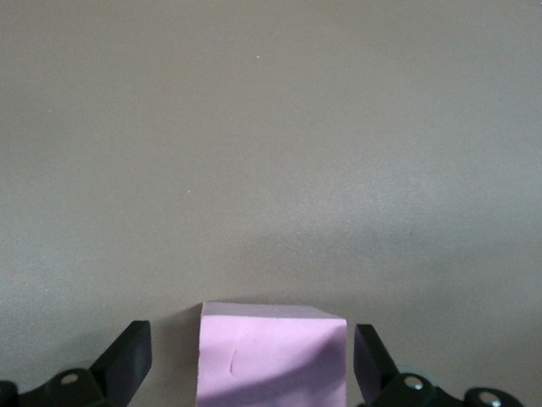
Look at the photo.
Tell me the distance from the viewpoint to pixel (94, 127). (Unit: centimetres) Around 20.2 centimetres.
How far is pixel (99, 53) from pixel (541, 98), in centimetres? It comes to 32.1 centimetres.
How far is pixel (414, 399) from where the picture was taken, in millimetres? 95 millimetres or so.
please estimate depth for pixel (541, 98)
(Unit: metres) 0.268 metres, roughly.
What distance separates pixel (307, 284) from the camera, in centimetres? Its depth is about 20.8 centimetres.
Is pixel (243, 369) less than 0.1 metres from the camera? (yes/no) No.
